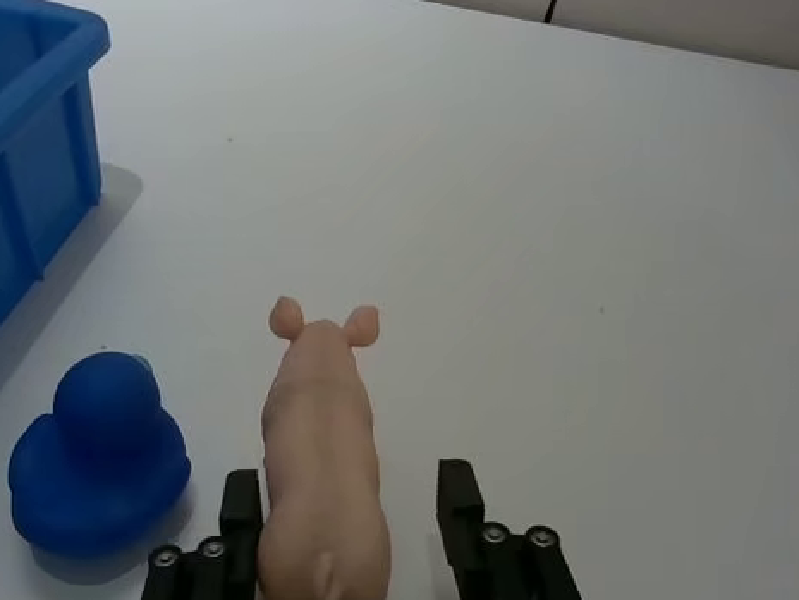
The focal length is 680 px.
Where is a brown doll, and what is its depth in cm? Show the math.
Position in the image: (323, 552)
Edge pixels: (265, 463), (377, 463)
Apparent size = 377 - 265 = 112 px
Physical size ≈ 2.7 cm
Distance = focal length × physical size / apparent size = 680 × 2.7 / 112 = 16.4 cm
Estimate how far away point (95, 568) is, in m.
0.179
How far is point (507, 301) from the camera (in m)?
0.272
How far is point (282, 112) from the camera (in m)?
0.354
